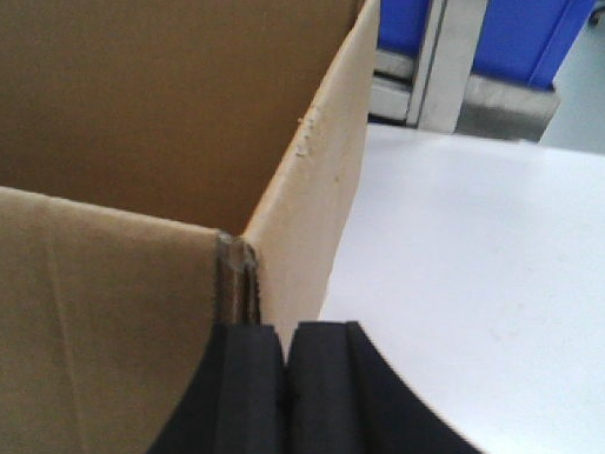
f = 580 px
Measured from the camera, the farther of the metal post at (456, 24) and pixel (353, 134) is the metal post at (456, 24).
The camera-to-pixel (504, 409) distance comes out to 43.5 cm.
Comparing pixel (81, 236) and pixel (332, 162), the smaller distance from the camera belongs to pixel (81, 236).
